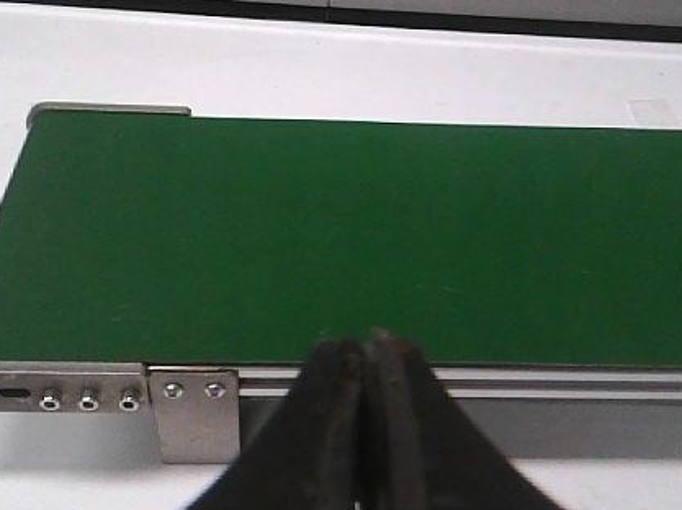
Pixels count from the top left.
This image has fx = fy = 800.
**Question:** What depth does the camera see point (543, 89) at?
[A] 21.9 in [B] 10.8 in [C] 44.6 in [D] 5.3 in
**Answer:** [A] 21.9 in

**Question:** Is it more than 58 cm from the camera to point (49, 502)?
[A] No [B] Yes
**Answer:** [A] No

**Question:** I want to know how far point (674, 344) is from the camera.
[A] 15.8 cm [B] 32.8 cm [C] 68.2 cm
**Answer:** [B] 32.8 cm

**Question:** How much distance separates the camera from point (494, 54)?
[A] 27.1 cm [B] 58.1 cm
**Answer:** [B] 58.1 cm

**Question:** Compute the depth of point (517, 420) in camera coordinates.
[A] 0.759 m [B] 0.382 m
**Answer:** [B] 0.382 m

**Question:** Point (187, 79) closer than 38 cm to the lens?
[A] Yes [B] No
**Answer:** [B] No

